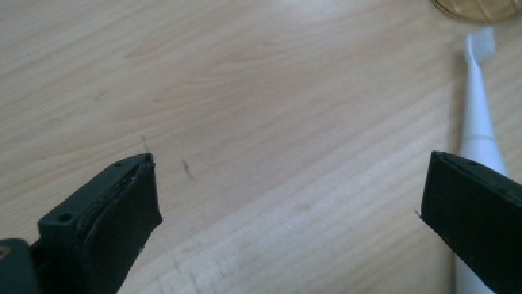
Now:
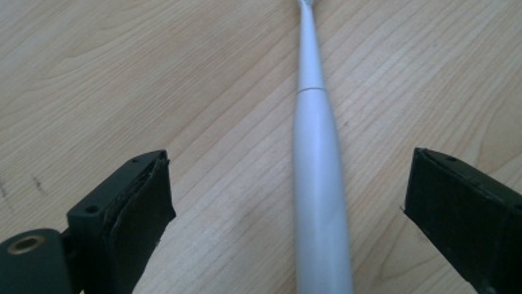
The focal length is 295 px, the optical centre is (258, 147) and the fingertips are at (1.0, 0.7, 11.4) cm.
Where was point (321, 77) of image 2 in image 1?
[491, 129]
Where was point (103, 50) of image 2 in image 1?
[263, 62]
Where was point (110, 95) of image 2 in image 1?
[265, 102]
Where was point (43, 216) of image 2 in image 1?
[189, 197]
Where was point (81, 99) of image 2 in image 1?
[237, 100]
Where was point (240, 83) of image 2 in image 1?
[395, 118]
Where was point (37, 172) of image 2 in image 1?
[186, 156]
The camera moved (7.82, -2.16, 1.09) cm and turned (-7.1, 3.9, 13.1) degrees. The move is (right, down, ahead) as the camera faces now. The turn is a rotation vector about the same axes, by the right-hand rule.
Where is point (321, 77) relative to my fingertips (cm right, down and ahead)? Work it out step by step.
In image 1: (491, 129)
Lens distortion: small
Without the rotation = (491, 129) rotated by (7.1, -3.9, -13.1) degrees = (452, 45)
Disparity in x = 452 - 321 = 131 px
Pixels from centre = 452 - 258 = 194 px
Depth = (focal length * move right - pixels from centre * move ahead) / disparity = (295 * 7.82 - 194 * 1.09) / 131 = (2306.9 - 211.46) / 131 = 2095.44 / 131 = 16.0 cm
Right of the camera = (x - centre x) * depth / focal length = (321 - 258) * 16.0 / 295 = 3.4 cm
Down from the camera = (y - centre y) * depth / focal length = (77 - 147) * 16.0 / 295 = -3.8 cm
Offset = (right, down, depth) - fingertips = (3.4, -3.8, 16.0) - (1.0, 0.7, 11.4) = (2.4, -4.5, 4.6) cm
Would the fingertips close on that exact spot? no
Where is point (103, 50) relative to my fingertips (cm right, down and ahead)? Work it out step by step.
In image 1: (263, 62)
Lens distortion: small
Without the rotation = (263, 62) rotated by (7.1, -3.9, -13.1) degrees = (218, 24)
Disparity in x = 218 - 103 = 115 px
Pixels from centre = 218 - 258 = -40 px
Depth = (focal length * move right - pixels from centre * move ahead) / disparity = (295 * 7.82 - (-40) * 1.09) / 115 = (2306.9 - (-43.6)) / 115 = 2350.5 / 115 = 20.4 cm
Right of the camera: about -10.9 cm
Down from the camera: about -6.8 cm
Offset = (right, down, depth) - fingertips = (-10.9, -6.8, 20.4) - (1.0, 0.7, 11.4) = (-11.9, -7.5, 9.0) cm
Would the fingertips close on that exact spot? no
